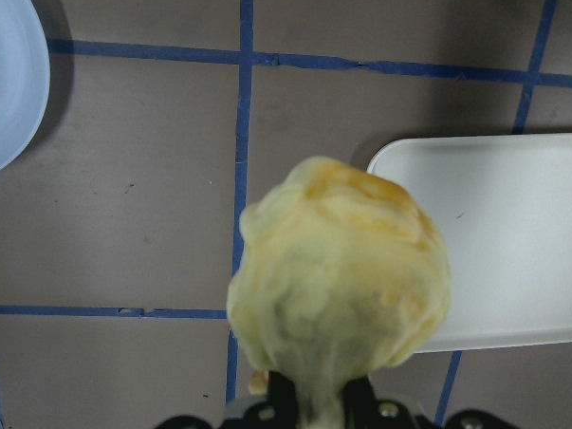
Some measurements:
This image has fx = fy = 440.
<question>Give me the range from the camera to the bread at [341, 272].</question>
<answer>Relative to the camera, the bread at [341, 272] sits at a depth of 13.8 centimeters.</answer>
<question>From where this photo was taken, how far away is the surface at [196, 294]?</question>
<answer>The camera is separated from the surface at [196, 294] by 42.1 centimeters.</answer>
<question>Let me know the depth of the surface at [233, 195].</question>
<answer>Looking through the camera, the surface at [233, 195] is about 38.7 centimeters away.</answer>
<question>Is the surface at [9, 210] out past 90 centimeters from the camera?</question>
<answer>No.</answer>
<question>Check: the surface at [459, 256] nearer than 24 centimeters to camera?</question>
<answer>No.</answer>
